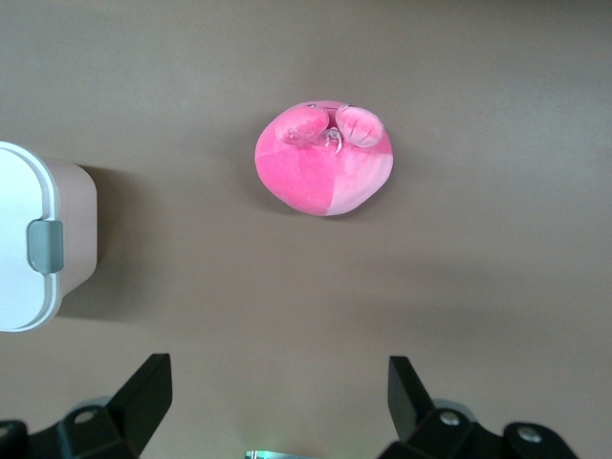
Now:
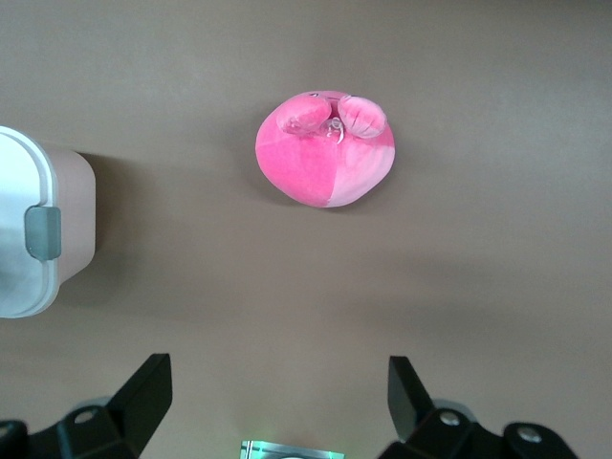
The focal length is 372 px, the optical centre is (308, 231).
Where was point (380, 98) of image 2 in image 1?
[377, 107]
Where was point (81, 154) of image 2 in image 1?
[83, 167]
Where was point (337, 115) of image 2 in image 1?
[334, 125]
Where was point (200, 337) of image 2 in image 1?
[202, 346]
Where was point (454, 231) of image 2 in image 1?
[454, 237]
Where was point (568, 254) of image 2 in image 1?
[568, 258]
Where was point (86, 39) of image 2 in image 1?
[86, 54]
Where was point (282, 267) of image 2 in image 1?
[283, 275]
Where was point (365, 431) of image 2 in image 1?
[369, 439]
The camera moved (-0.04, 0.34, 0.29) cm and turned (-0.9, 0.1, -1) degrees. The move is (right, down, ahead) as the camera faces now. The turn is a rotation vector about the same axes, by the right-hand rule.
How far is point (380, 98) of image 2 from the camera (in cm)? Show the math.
Same point in image 1: (377, 107)
Lens distortion: small
Corrected for the turn = (377, 107) rotated by (0.9, -0.1, 1) degrees = (379, 102)
Parallax in y = 102 - 98 = 4 px, too small to triangulate
Depth ~ 55.5 cm
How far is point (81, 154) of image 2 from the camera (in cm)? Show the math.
Same point in image 1: (83, 167)
Lens distortion: small
Corrected for the turn = (83, 167) rotated by (0.9, -0.1, 1) degrees = (83, 157)
Parallax in y = 157 - 154 = 3 px, too small to triangulate
Depth ~ 57.7 cm
